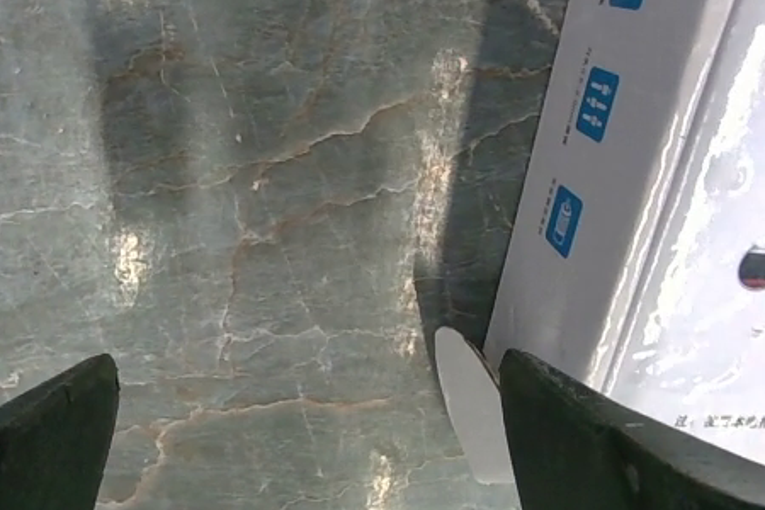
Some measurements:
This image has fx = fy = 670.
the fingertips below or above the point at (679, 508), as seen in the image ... above
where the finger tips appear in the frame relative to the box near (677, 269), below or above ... below
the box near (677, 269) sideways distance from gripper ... right: 3.2 in
